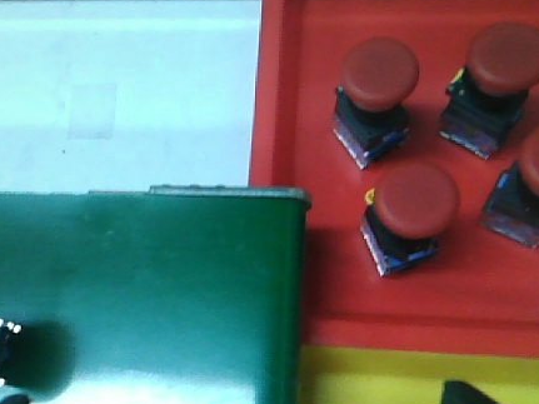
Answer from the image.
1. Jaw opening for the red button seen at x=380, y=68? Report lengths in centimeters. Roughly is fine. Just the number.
4
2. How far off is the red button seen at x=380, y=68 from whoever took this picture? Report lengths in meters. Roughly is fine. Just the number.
0.30
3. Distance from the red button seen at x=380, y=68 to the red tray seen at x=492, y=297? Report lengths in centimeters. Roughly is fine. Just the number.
14
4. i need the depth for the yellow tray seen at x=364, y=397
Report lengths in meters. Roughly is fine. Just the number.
0.34
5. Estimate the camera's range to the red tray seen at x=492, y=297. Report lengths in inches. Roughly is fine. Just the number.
13
